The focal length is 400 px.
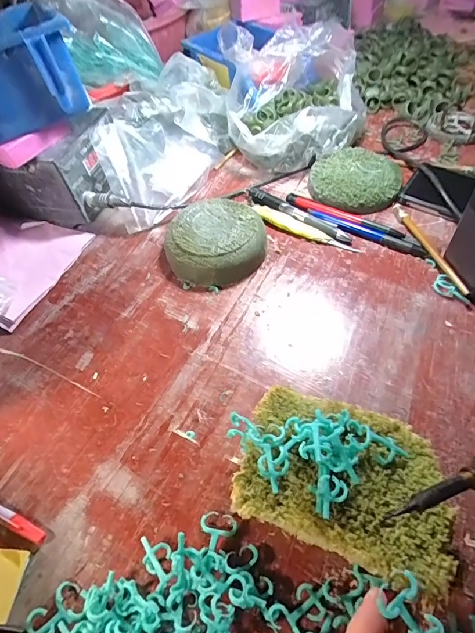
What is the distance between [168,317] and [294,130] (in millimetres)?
273

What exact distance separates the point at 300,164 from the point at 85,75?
317 mm

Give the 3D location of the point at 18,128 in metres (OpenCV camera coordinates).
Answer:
(-0.216, -0.186, 0.391)

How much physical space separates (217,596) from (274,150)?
44.9 centimetres

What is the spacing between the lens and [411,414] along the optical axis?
311mm

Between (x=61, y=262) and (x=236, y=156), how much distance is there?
272 millimetres

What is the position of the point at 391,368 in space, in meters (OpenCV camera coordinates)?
(0.131, 0.044, 0.336)

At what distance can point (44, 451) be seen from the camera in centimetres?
31.6

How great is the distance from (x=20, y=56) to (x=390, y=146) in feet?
1.429

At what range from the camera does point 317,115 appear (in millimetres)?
460

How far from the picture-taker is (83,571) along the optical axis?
26.3 cm

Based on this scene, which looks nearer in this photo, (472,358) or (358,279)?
(472,358)

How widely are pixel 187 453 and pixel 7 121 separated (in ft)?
1.167

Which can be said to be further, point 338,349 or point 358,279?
point 358,279

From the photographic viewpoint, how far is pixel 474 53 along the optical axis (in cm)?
69.9

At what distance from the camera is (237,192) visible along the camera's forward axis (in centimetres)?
49.0

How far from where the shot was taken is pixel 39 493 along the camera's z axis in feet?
0.972

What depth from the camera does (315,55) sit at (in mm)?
575

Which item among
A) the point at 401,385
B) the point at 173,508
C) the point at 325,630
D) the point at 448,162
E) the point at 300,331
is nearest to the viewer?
the point at 325,630

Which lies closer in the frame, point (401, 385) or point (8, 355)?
point (401, 385)

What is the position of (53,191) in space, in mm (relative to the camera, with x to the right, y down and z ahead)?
(-203, -138, 435)

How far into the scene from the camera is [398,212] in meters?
0.445

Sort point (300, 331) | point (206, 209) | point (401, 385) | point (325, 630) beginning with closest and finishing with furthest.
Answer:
point (325, 630)
point (401, 385)
point (300, 331)
point (206, 209)
